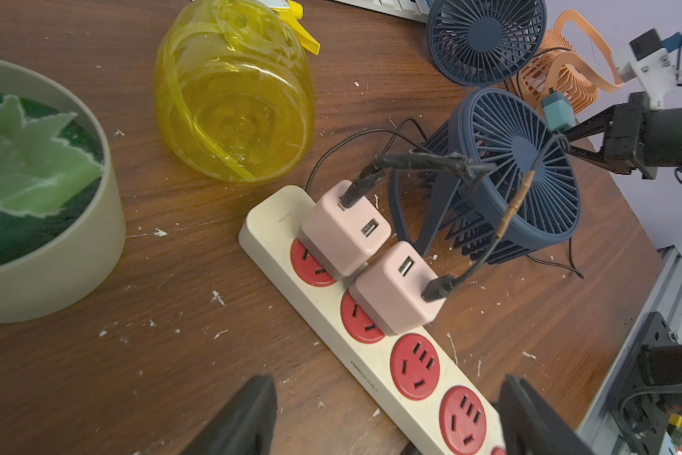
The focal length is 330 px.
Question: With depth held fixed, what translation aligns the gripper with the beige plant pot at 30,263?
A) left 127 mm, up 15 mm B) right 127 mm, up 15 mm
Answer: A

Question: Is the strip at 270,218 at a distance of less than 300 mm from the tips of the gripper fingers?
A) Yes B) No
Answer: A

Question: What's the approach distance from the fingertips to the beige plant pot at 30,263?
A) 122 mm B) 64 mm C) 17 mm D) 33 mm
Answer: D

